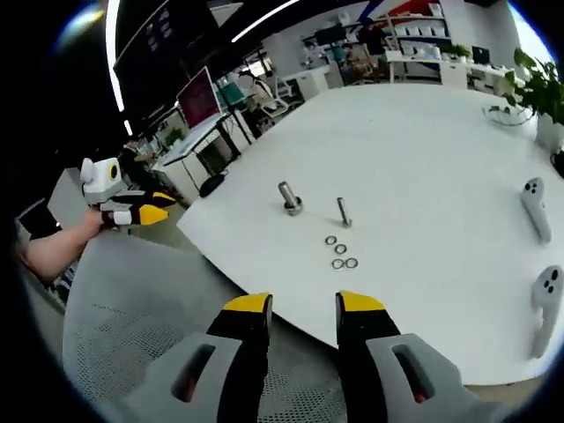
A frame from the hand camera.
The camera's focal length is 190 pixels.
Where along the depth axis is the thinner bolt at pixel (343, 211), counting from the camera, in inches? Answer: 10.7
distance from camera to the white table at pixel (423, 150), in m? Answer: 0.337
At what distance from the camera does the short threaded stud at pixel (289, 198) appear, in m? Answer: 0.341
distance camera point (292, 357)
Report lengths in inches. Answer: 7.2
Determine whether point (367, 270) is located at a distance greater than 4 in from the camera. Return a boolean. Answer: True
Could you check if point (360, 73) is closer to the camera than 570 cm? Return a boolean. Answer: True
